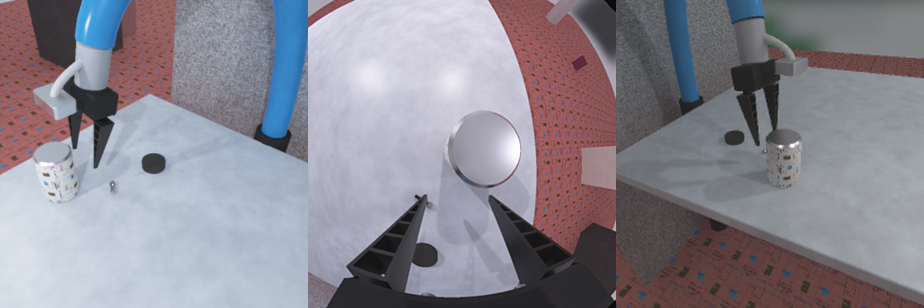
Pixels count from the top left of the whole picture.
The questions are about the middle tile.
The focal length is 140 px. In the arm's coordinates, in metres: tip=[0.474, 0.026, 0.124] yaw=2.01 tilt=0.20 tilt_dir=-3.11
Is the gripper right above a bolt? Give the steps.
Bolt: at (428, 204)
Where the gripper would land: (452, 184)
Offset right in the image ≈ -0.039 m
Offset up in the image ≈ -0.030 m
Image right, in the arm's axes = (cos(yaw), sin(yaw)) = (cos(2.01), sin(2.01)) = (-0.425, 0.905)
Image up, in the arm's axes = (-sin(yaw), cos(yaw)) = (-0.905, -0.425)
Move = offset right × image right + offset up × image up = -0.039 × (-0.425, 0.905) + (-0.030) × (-0.905, -0.425) = (0.044, -0.023) m
Target = tip + move = (0.474, 0.026) + (0.044, -0.023) = (0.518, 0.003) m
Distance to move = √(0.044² + (-0.023)²) = 0.050 m
Lined up (within 0.02 m)? 0.050 ≥ 0.02, so no
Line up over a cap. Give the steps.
Cap: at (425, 255)
Where the gripper would land: (452, 184)
Offset right in the image ≈ -0.049 m
Offset up in the image ≈ -0.138 m
Image right, in the arm's axes = (cos(yaw), sin(yaw)) = (cos(2.01), sin(2.01)) = (-0.425, 0.905)
Image up, in the arm's axes = (-sin(yaw), cos(yaw)) = (-0.905, -0.425)
Move = offset right × image right + offset up × image up = -0.049 × (-0.425, 0.905) + (-0.138) × (-0.905, -0.425) = (0.146, 0.014) m
Target = tip + move = (0.474, 0.026) + (0.146, 0.014) = (0.620, 0.040) m
Distance to move = √(0.146² + 0.014²) = 0.147 m
Lined up before the move (within 0.02 m)? 0.147 ≥ 0.02, so no
